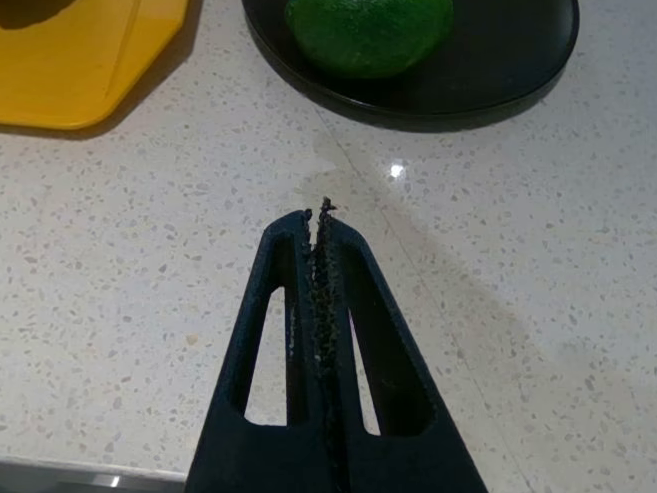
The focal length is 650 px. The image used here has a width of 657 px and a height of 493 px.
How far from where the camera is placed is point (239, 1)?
0.402m

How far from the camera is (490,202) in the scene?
351 mm

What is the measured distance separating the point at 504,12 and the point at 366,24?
128 millimetres

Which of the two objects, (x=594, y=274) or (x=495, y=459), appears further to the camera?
(x=594, y=274)

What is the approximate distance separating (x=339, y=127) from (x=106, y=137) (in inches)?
4.99

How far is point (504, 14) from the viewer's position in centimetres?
41.5

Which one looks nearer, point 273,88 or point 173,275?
point 173,275

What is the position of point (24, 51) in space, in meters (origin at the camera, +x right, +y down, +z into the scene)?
(-0.174, -0.112, 0.355)

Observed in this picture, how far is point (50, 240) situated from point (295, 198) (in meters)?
0.124

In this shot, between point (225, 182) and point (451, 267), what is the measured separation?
0.399 feet

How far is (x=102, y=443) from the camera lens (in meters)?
0.259

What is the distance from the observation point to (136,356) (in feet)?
0.919

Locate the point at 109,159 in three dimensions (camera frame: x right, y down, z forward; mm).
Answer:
(-115, -46, 329)

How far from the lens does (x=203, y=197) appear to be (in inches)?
12.85

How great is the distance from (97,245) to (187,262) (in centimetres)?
4.5

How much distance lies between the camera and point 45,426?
0.848ft

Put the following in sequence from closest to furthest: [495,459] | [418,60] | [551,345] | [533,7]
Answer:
[495,459] → [551,345] → [418,60] → [533,7]

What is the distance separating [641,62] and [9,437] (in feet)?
1.348

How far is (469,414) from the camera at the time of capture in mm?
292

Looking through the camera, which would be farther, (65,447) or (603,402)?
(603,402)

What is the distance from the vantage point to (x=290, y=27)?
1.148 feet

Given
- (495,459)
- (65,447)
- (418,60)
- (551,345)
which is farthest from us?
(418,60)

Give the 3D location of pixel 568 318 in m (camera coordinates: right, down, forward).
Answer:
(0.114, 0.035, 0.324)
